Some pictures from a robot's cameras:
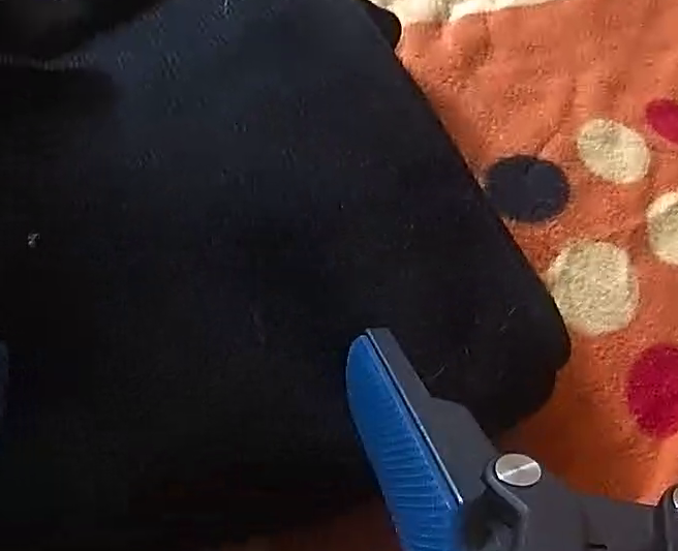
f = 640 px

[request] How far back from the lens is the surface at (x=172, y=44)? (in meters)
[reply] Around 0.16 metres.
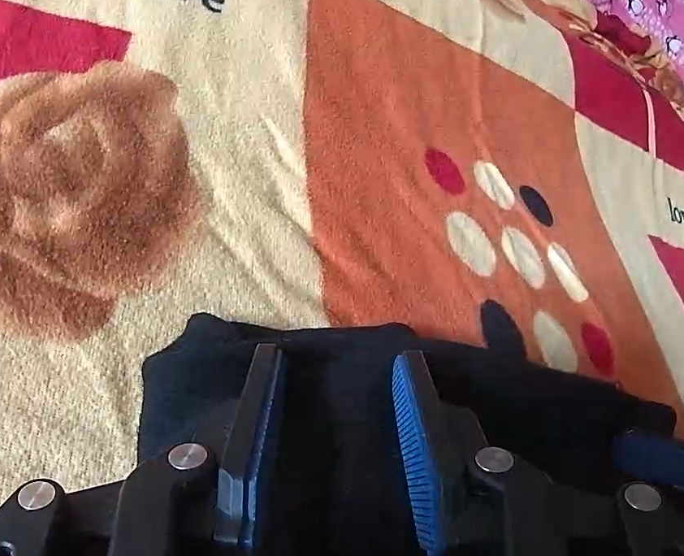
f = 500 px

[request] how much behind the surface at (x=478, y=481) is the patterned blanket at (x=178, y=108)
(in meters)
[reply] Around 0.12 metres.
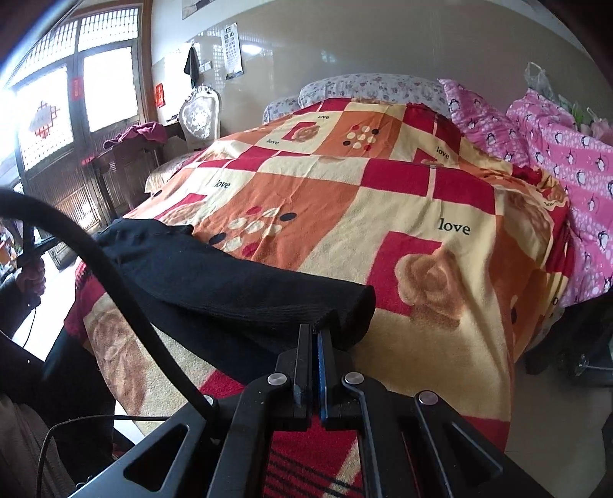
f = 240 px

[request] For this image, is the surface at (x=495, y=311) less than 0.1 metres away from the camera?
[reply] No.
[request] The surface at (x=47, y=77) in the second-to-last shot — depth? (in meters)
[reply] Around 0.17 metres.
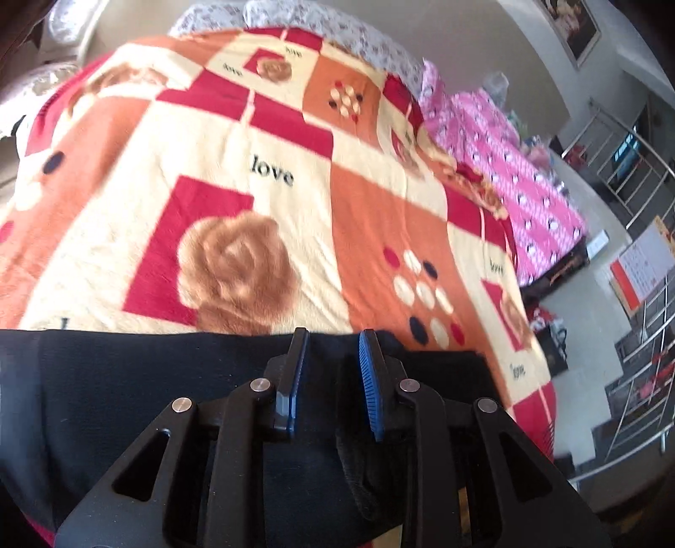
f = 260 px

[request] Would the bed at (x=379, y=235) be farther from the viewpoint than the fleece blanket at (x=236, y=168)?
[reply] Yes.
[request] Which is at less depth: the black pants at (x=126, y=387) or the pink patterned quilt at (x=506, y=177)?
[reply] The black pants.
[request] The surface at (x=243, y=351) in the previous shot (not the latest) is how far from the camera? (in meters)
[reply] Around 0.17 metres.
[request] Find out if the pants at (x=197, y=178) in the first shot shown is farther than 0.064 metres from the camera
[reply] Yes.
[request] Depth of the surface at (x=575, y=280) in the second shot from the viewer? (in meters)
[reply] Around 0.27 metres.
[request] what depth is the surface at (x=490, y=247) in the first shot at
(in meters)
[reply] Around 0.14 metres.
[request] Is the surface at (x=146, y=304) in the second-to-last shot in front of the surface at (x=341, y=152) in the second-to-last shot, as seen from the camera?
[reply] Yes.
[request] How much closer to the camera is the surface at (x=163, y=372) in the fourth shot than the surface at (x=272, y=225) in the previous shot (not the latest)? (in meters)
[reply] 0.26 metres.
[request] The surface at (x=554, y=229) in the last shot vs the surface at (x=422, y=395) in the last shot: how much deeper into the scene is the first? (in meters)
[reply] Around 0.66 metres.
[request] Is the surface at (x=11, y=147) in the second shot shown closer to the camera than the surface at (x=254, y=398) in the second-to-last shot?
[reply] No.
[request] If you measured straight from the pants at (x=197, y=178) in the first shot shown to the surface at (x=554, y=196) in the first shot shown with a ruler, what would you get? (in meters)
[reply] Around 0.12 metres.
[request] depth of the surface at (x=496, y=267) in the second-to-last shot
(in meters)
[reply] Around 0.24 metres.
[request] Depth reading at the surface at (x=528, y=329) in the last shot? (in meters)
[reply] Around 0.43 metres.
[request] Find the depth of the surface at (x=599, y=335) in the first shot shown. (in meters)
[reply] Around 0.17 metres.
